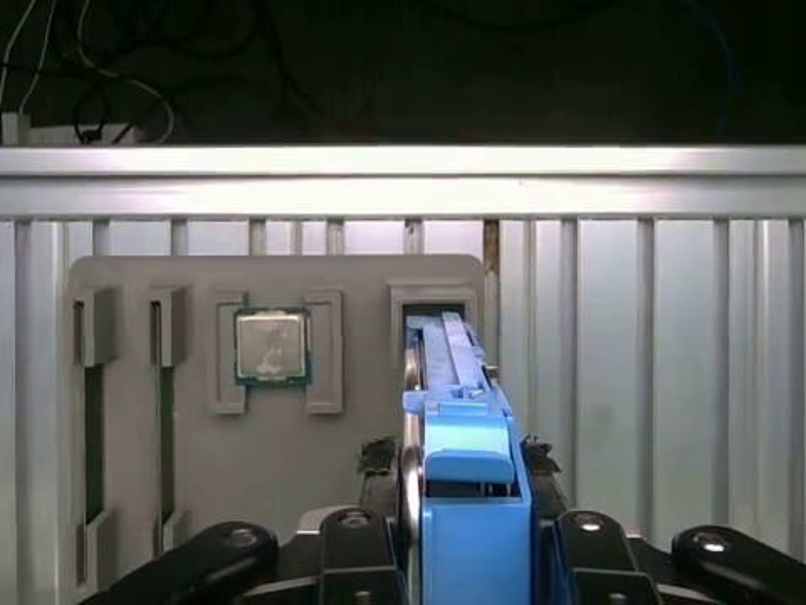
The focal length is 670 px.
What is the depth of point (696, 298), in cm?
34.3
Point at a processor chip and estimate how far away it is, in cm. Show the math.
Location: (272, 347)
Opposite edges: (272, 310), (272, 385)
Span in the image = 385 − 310 = 75 px
Real span ≈ 3.6 cm
Distance = focal length × real span ÷ span in the image = 670 × 3.6 ÷ 75 = 32.2 cm
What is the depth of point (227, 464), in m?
0.331
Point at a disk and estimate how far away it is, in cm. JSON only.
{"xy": [444, 353], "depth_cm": 20.3}
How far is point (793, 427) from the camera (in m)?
0.344
